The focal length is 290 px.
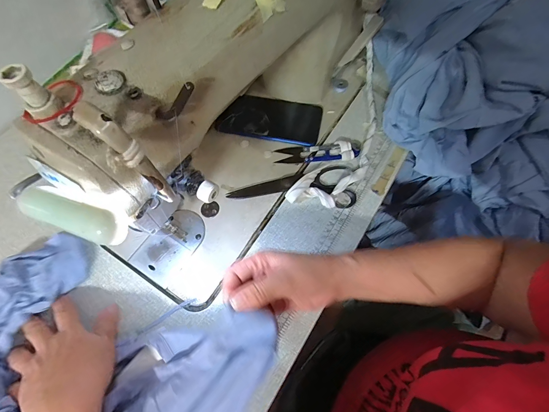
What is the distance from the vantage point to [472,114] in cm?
38.0

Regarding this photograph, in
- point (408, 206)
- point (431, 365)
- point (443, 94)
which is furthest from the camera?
point (408, 206)

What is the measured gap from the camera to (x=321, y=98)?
1.504 ft

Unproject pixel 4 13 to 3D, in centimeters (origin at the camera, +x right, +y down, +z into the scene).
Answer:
(-35.4, -25.3, 38.6)

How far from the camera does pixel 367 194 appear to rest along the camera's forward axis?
401 mm

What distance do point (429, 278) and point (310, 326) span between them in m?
0.137

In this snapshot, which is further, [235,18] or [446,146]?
[446,146]

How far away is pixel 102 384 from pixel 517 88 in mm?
565

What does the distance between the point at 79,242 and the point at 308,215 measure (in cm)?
28.9

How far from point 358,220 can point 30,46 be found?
0.527 m

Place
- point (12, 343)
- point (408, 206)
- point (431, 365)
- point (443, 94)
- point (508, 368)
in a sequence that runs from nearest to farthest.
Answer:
point (508, 368)
point (431, 365)
point (12, 343)
point (443, 94)
point (408, 206)

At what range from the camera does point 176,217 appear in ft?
1.279

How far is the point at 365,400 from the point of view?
323mm

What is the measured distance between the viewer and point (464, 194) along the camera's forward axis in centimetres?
46.2

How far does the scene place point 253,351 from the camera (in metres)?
0.250

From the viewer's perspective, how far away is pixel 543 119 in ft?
1.294

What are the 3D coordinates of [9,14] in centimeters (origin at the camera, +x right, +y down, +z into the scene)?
(-35.2, -25.4, 39.0)

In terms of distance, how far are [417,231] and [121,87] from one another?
1.713 feet

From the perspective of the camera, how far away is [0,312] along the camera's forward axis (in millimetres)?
325

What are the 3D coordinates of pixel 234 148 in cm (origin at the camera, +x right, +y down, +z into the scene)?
(-5.9, -8.4, 43.0)

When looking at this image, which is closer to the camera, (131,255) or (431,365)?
(431,365)

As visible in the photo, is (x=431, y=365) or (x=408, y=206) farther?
(x=408, y=206)

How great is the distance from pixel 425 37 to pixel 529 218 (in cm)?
29.0
